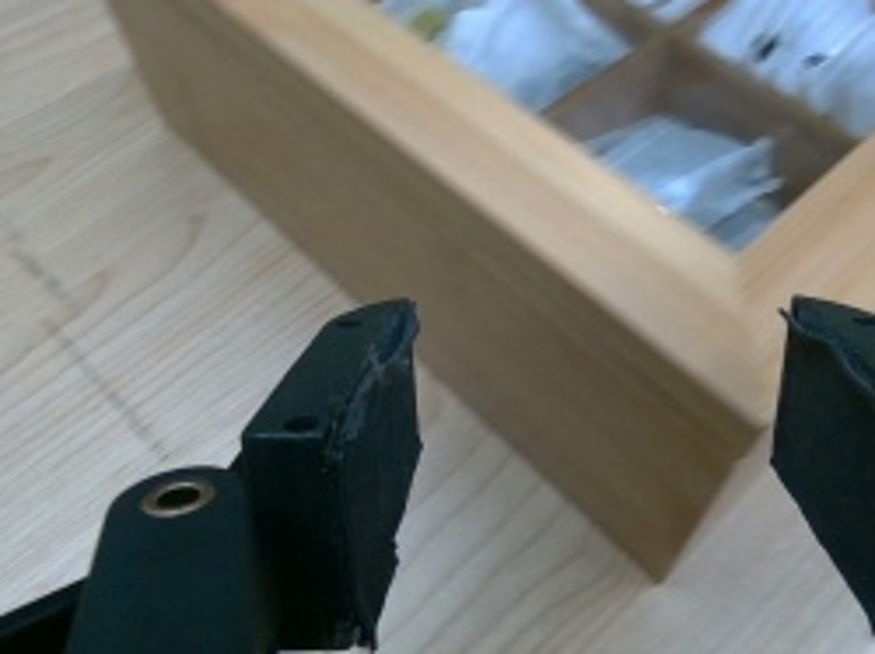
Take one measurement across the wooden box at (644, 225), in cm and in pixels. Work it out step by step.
Real span ≈ 13.3 cm
Edges: (644, 15), (644, 564)
Apparent span = 564 - 15 = 549 px
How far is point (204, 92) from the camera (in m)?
0.210
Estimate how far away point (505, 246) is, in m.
0.138
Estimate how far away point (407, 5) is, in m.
0.188
